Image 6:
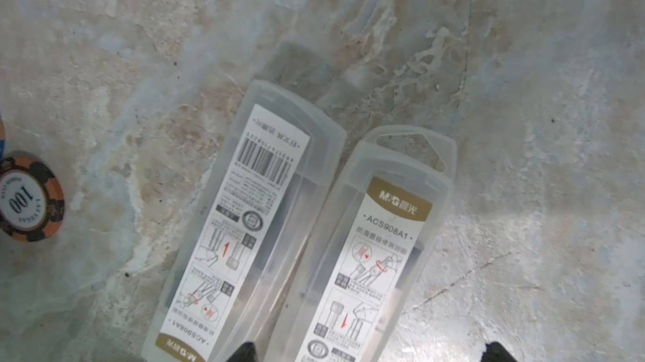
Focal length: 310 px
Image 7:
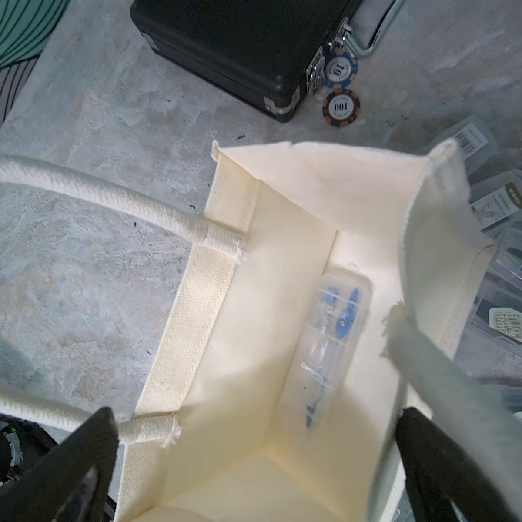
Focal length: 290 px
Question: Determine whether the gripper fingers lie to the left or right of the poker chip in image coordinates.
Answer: left

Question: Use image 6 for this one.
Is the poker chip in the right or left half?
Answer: left

